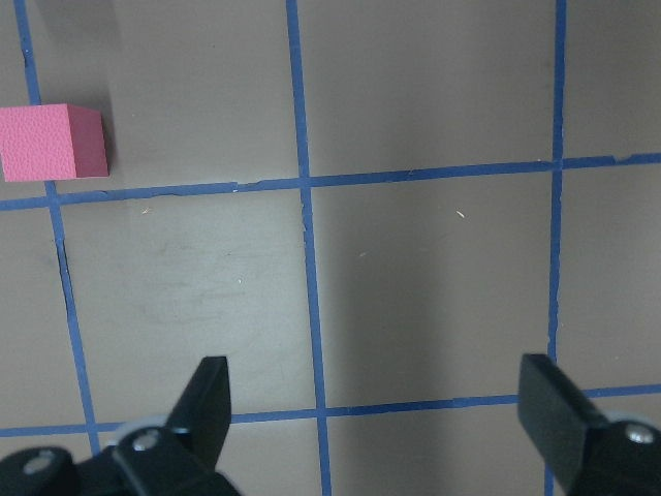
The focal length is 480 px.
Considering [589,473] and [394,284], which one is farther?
[394,284]

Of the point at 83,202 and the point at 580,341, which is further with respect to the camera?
the point at 580,341

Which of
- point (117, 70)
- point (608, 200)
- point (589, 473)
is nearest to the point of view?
point (589, 473)

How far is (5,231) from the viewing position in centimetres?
46.2

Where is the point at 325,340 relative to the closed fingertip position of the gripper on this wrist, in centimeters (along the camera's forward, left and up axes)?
(32.9, 2.5, -5.6)

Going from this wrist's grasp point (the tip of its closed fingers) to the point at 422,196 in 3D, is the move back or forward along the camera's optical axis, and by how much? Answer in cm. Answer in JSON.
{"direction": "forward", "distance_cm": 30.2}

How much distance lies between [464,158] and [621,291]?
8.27 inches

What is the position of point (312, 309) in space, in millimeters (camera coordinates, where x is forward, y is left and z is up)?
(481, 27, -63)

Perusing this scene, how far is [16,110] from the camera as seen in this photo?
387mm

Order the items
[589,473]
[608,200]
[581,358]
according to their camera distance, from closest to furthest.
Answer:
1. [589,473]
2. [608,200]
3. [581,358]

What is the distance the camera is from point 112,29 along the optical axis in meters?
0.43

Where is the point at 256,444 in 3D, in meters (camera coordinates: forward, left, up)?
(0.509, 0.087, -0.209)

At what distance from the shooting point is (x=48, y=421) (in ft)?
1.64

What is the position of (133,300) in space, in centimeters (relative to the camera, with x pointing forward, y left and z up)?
(47.7, 20.3, -5.3)

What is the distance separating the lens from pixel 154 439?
9.9 centimetres

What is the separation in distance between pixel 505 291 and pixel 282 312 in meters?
0.22

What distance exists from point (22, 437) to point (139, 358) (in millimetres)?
158

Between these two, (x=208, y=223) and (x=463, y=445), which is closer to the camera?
(x=208, y=223)

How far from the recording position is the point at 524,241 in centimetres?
47.1

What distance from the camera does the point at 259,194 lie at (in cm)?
45.9

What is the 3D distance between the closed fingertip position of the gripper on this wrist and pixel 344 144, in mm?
321

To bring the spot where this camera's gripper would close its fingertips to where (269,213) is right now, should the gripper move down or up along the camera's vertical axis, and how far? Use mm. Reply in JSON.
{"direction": "up", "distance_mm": 70}

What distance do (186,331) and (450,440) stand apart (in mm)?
298

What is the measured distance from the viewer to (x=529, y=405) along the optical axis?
137mm

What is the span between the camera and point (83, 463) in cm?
10.2

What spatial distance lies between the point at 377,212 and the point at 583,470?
38.9cm

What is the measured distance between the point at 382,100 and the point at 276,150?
0.355ft
